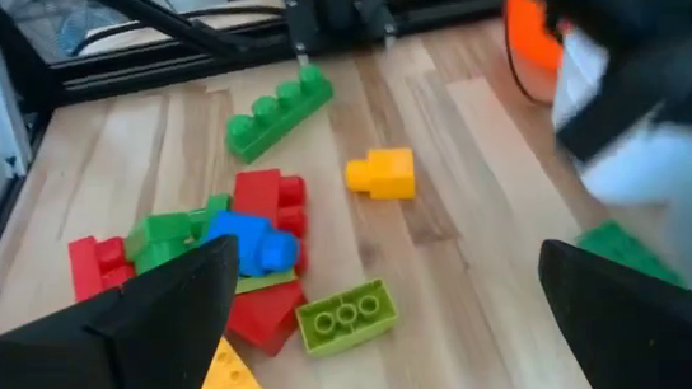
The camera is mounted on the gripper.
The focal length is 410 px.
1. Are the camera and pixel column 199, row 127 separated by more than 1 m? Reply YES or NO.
NO
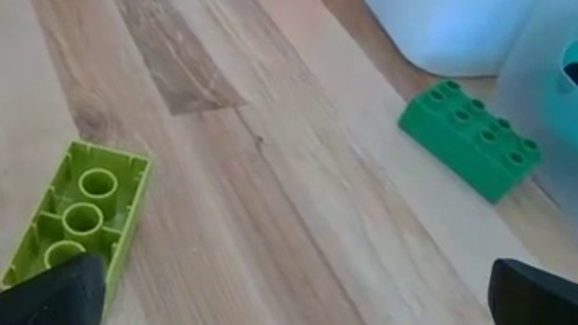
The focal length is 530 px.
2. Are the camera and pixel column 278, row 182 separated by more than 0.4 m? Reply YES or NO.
NO
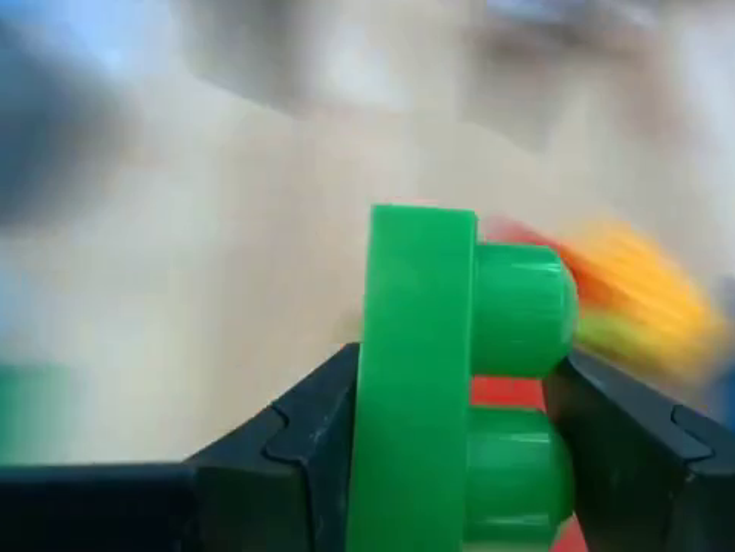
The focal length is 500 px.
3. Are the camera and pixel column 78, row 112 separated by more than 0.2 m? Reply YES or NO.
YES
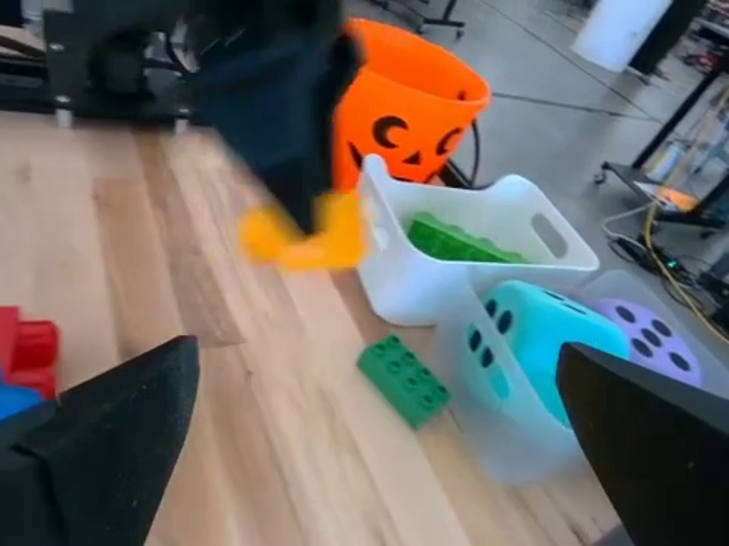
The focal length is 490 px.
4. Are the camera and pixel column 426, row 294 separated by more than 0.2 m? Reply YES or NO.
YES
